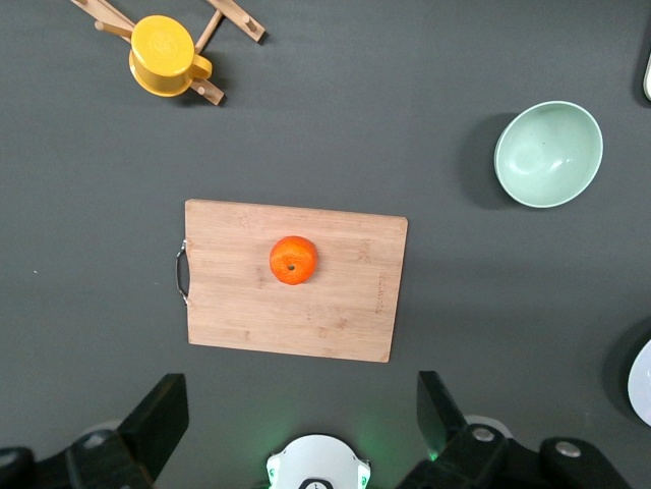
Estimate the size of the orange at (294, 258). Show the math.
Real span ≈ 7.2 cm
Opposite edges: (275, 277), (311, 242)
Span in pixels = √((311 - 275)² + (277 - 242)²) = 50 px
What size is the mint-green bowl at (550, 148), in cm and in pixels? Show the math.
Real span ≈ 13.2 cm
Opposite edges: (514, 119), (584, 189)
Span in pixels = √((584 - 514)² + (189 - 119)²) = 99 px
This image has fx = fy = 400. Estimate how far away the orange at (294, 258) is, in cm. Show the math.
Depth = focal length · real span / span in pixels = 400 · 7.2 / 50 = 57.6 cm
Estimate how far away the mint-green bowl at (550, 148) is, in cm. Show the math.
Depth = focal length · real span / span in pixels = 400 · 13.2 / 99 = 53.3 cm
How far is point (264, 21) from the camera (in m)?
0.53
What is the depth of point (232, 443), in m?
0.71
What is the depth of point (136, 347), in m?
0.67
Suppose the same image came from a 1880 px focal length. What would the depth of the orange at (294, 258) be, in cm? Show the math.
Depth = focal length · real span / span in pixels = 1880 · 7.2 / 50 = 270.7 cm
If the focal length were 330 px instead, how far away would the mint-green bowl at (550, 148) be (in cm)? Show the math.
Depth = focal length · real span / span in pixels = 330 · 13.2 / 99 = 44.0 cm
